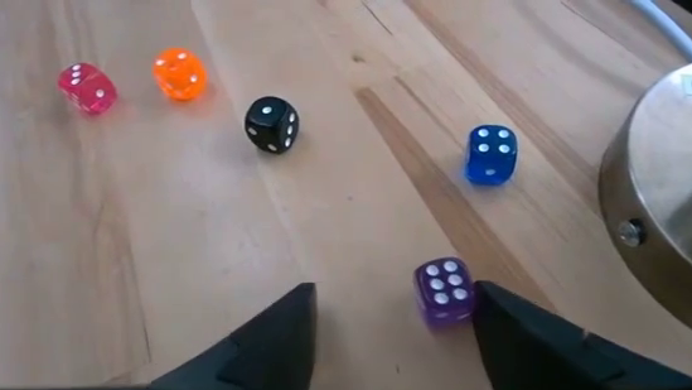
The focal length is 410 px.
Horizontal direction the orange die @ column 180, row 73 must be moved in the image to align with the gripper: right.
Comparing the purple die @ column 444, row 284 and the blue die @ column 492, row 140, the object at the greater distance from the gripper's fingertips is the blue die.
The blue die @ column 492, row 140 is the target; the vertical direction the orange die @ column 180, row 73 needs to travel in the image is down.
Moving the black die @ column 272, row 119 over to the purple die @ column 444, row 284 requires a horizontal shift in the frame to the right.
